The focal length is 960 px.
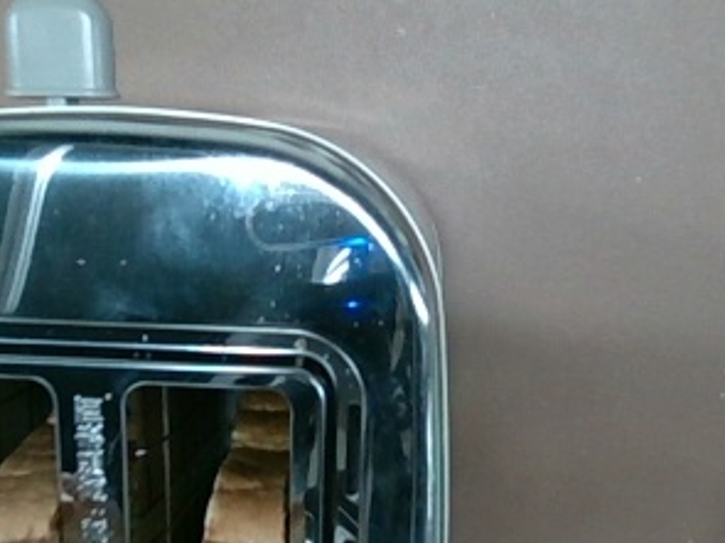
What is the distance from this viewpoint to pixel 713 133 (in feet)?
1.198

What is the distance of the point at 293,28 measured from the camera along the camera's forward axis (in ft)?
1.217

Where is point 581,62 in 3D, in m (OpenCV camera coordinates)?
(0.081, -0.076, 0.366)

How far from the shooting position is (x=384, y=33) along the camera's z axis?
36.9 cm

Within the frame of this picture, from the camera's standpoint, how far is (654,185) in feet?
1.208

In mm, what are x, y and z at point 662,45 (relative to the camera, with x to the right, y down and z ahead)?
(110, -82, 363)

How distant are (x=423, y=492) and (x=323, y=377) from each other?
34mm

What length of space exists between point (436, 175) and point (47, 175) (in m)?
0.200

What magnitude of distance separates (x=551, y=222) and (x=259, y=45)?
0.424ft

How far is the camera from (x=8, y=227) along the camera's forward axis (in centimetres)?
19.7

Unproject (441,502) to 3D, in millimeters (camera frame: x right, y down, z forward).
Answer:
(17, 51, 206)

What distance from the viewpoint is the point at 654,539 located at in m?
0.382

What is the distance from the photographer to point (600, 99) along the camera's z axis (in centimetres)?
36.6

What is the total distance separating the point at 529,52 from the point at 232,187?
0.204 meters

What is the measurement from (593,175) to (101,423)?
230mm

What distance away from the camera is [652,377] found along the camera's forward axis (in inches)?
14.77

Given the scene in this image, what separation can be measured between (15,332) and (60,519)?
43mm

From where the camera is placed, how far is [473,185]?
37.2 centimetres
